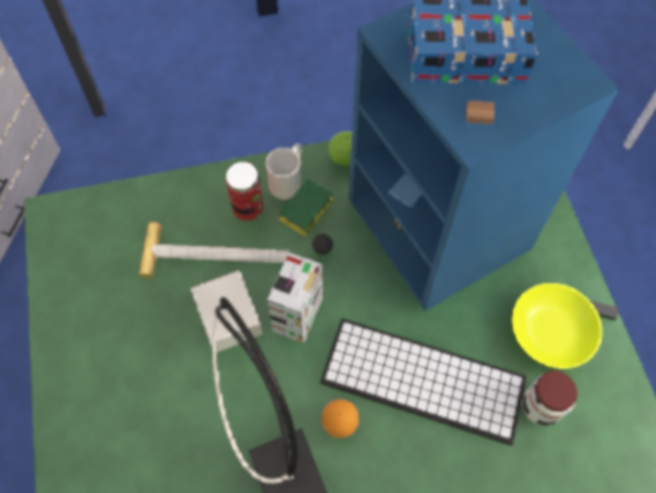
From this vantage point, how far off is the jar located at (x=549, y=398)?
I'd say 1.31 m.
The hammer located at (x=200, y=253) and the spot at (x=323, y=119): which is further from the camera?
The spot at (x=323, y=119) is the more distant one.
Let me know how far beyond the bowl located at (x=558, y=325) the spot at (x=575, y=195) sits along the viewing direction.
Estimated 1.16 m.
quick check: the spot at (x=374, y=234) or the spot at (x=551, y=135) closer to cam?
Going with the spot at (x=551, y=135).
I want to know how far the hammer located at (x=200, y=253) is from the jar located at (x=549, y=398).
0.70 m or so.
